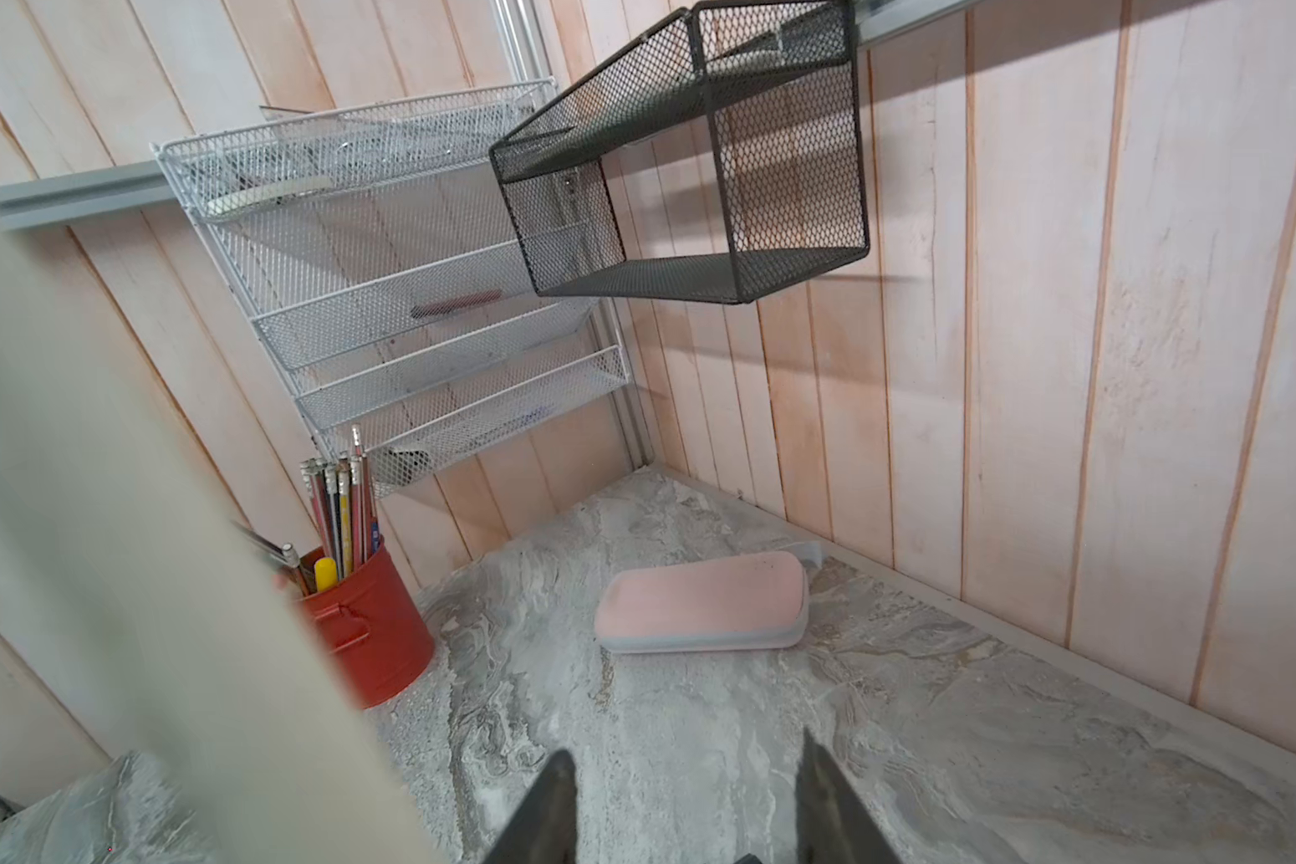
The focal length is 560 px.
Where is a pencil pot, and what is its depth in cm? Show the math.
Location: (369, 626)
Opposite edges: (343, 579), (408, 685)
Apparent size = sqrt((408 - 343)**2 + (685 - 579)**2) = 124 px
Physical size ~ 10.9 cm
Depth = focal length * physical size / apparent size = 560 * 10.9 / 124 = 49.2 cm
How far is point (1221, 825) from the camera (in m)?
0.27
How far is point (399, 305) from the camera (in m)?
0.61
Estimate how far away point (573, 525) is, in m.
0.68
